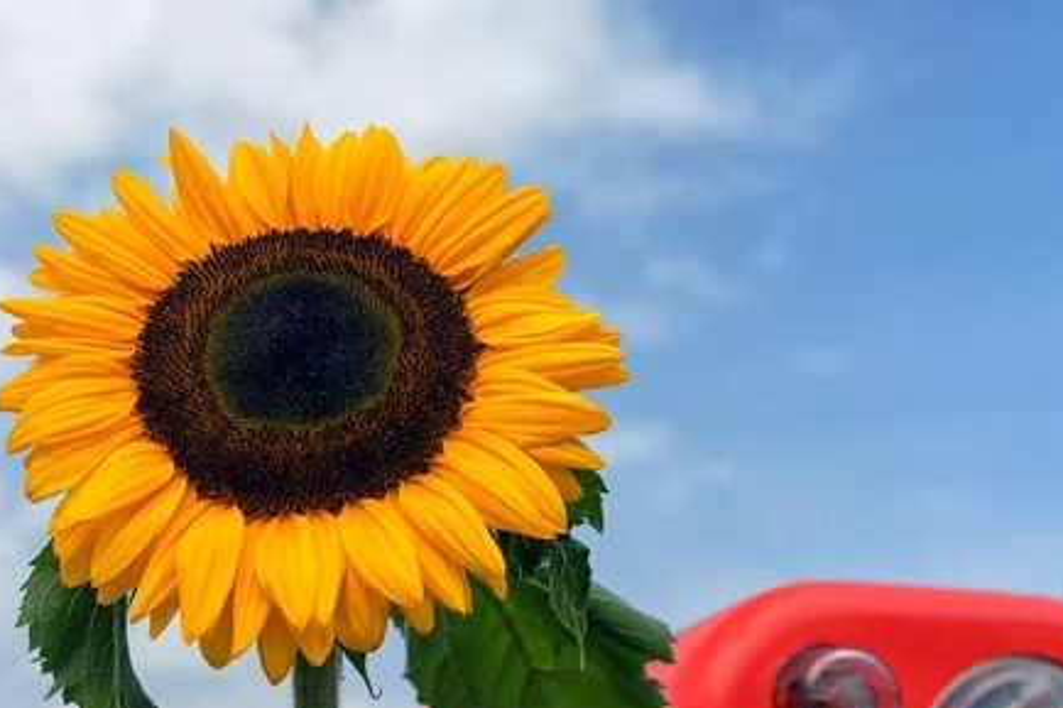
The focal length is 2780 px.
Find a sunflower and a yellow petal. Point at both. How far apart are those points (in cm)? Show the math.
Sunflower: pixel (304, 393), depth ≈ 75.6 cm
Yellow petal: pixel (537, 417), depth ≈ 74.6 cm
Difference in the image plane ≈ 6.3 cm
Depth difference = 75.6 - 74.6 = 1.0 cm
Total distance = √(difference in the image plane² + depth difference²) = √(6.3² + 1.0²) = 6.4 cm
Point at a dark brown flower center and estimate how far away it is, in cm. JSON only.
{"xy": [304, 368], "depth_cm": 75.8}
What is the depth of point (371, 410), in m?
0.754
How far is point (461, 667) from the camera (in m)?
0.922
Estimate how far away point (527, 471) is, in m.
0.737
